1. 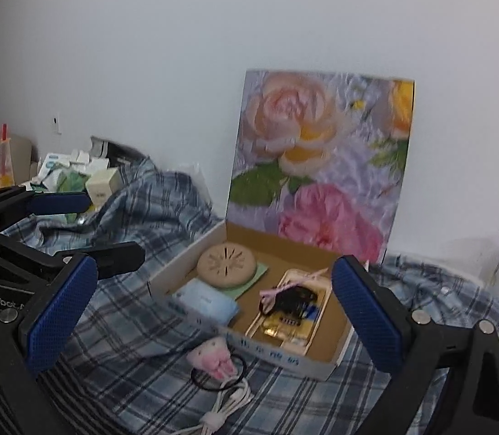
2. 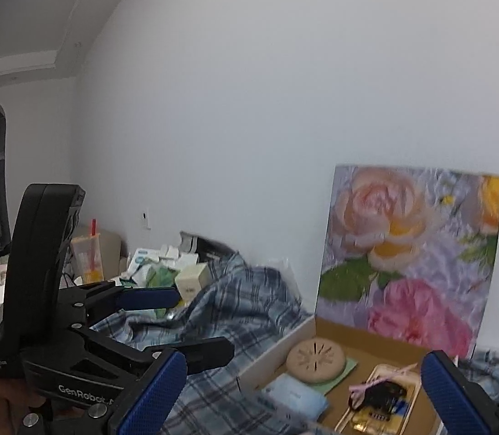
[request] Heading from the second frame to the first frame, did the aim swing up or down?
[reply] down
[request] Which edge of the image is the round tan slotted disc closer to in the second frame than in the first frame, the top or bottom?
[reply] bottom
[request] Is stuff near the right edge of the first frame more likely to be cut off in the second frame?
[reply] yes
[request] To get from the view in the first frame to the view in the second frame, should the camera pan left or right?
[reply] left
